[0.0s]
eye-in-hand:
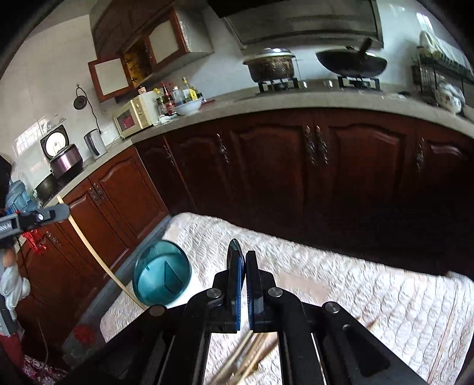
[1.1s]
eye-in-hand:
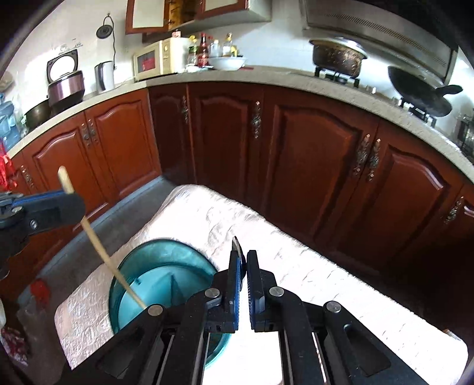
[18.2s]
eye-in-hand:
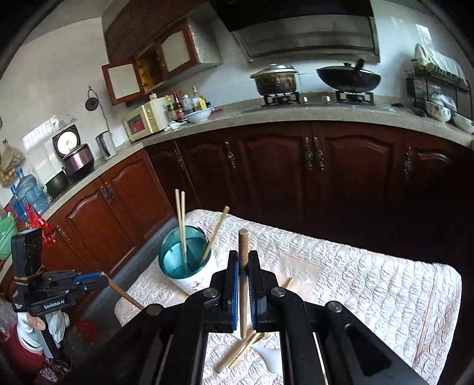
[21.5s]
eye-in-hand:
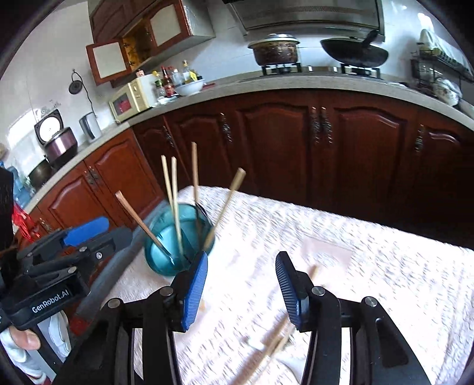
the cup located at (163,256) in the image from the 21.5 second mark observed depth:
28.8 cm
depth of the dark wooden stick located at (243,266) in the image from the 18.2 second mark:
11.1 cm
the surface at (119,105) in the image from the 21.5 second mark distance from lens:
114.6 cm
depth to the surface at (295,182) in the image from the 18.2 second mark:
83.1 cm
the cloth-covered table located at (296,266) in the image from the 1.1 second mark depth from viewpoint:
24.4 cm
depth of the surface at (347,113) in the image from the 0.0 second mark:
45.8 cm
